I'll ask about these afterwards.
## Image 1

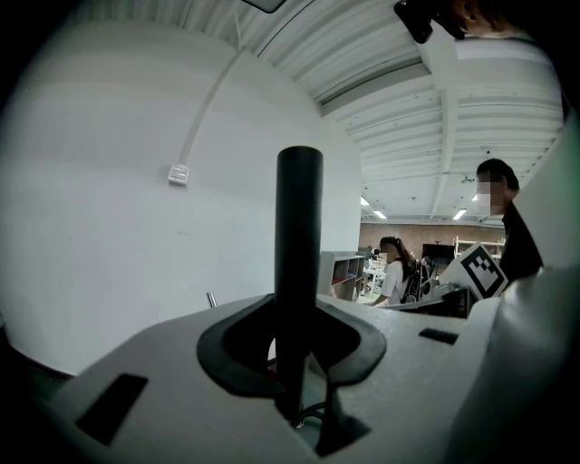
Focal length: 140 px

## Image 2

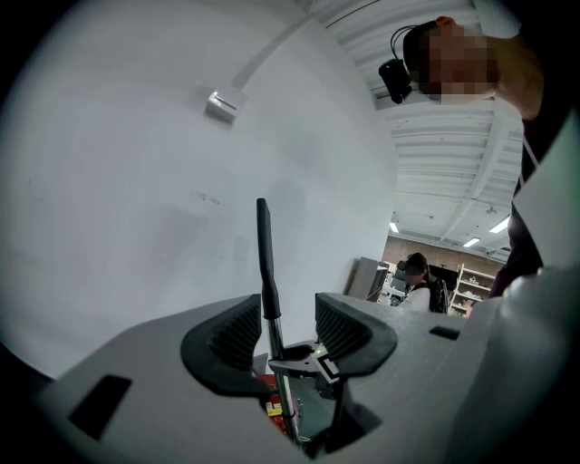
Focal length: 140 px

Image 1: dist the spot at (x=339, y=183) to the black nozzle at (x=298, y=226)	1581 mm
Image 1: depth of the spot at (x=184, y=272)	558 mm
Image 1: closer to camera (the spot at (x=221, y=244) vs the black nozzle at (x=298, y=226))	The black nozzle at (x=298, y=226)
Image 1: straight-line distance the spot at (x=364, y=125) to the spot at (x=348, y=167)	667 mm
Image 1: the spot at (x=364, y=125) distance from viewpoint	1455 mm
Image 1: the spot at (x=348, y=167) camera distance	1626 mm
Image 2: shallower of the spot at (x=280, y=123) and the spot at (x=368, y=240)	The spot at (x=280, y=123)
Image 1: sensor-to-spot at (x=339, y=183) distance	1452 mm
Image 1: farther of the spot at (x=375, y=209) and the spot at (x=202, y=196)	The spot at (x=375, y=209)
